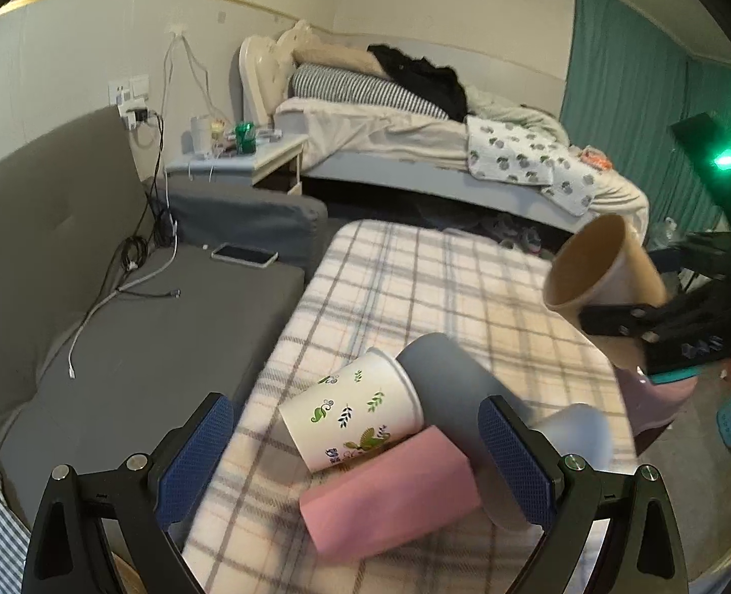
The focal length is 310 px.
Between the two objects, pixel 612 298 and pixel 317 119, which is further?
pixel 317 119

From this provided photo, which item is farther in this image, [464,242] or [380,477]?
[464,242]

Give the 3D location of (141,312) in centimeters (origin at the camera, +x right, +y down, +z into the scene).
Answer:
(-48.7, 3.0, 55.1)

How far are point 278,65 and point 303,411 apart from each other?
164.9 cm

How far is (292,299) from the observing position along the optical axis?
0.678 metres

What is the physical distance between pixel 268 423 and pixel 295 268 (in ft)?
1.763

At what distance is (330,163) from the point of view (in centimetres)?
133.4

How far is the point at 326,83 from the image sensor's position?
128.4 centimetres

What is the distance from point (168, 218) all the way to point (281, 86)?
1.014m

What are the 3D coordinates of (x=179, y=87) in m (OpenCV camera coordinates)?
(-0.660, -0.773, 0.782)

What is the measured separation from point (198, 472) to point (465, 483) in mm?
139

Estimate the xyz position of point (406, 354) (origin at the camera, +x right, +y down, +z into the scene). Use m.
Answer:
(0.029, 0.041, 0.218)

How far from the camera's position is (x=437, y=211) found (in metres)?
1.653

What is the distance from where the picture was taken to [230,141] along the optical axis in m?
0.997

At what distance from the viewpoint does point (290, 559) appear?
0.145 m

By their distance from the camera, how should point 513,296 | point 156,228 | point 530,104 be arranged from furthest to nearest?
point 530,104 > point 156,228 > point 513,296

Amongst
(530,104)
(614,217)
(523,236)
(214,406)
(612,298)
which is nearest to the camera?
(214,406)

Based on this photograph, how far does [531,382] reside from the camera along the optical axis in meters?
0.279

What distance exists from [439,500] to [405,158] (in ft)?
4.386

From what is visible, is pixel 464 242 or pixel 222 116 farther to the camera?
pixel 222 116

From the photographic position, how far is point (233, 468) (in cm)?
19.0

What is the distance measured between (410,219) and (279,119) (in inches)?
33.52

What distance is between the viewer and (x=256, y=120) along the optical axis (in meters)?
1.235
